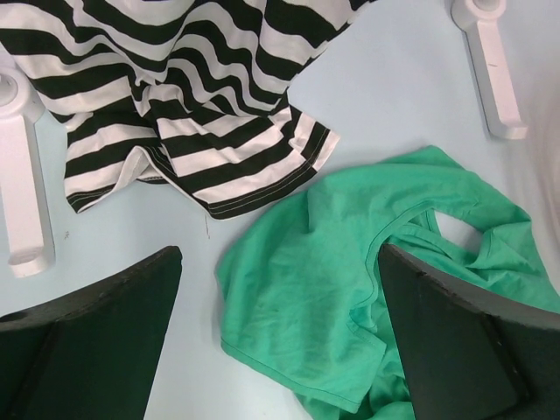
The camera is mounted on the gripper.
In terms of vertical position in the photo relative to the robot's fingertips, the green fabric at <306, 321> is further down.
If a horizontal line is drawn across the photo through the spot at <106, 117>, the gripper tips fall below it.
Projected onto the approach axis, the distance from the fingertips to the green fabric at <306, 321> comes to 4 cm.
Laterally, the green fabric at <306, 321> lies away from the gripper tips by 2 cm right.
